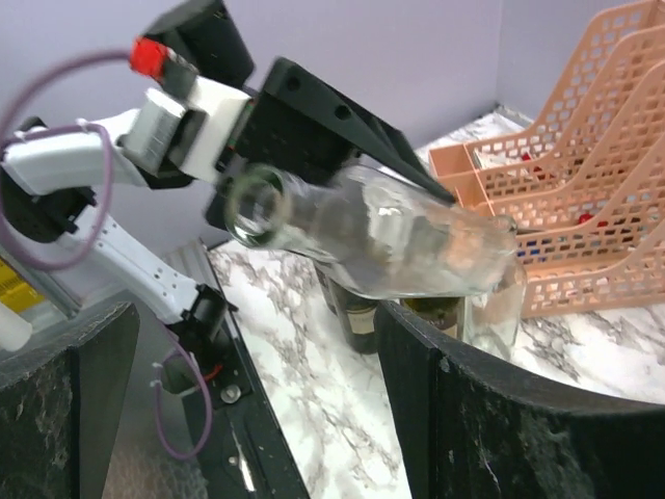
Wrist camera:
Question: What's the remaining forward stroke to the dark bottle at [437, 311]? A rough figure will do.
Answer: To be level with the dark bottle at [437, 311], the gripper must still advance 19 centimetres.

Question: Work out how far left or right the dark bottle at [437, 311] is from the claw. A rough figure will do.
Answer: Compared with the fingertips, the dark bottle at [437, 311] sits off to the side by 19 centimetres to the right.

